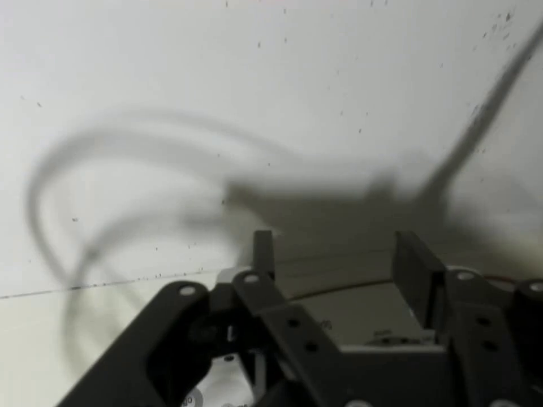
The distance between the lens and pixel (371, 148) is 28.2 centimetres.
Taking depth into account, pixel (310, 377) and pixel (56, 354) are 21.3 centimetres apart.
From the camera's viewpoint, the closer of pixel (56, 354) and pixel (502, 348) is pixel (502, 348).
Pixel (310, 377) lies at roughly 7.7 centimetres from the camera.
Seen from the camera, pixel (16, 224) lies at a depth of 22.4 centimetres.
